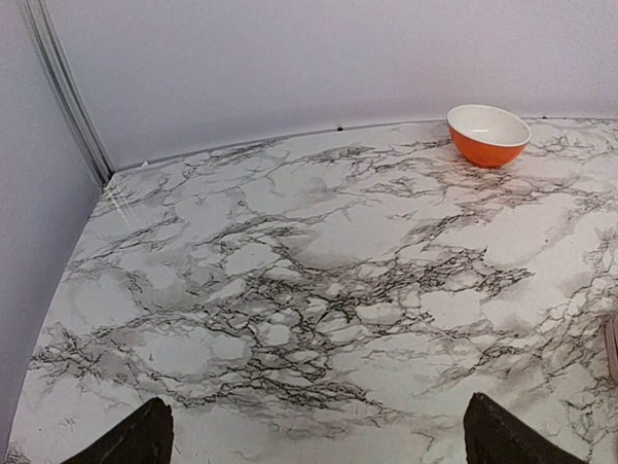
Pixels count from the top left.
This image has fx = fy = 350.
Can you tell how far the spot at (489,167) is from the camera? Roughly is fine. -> 415mm
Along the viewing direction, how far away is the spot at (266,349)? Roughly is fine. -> 282mm
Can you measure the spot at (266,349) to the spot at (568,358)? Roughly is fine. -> 265mm
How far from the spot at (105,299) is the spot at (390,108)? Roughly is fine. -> 506mm
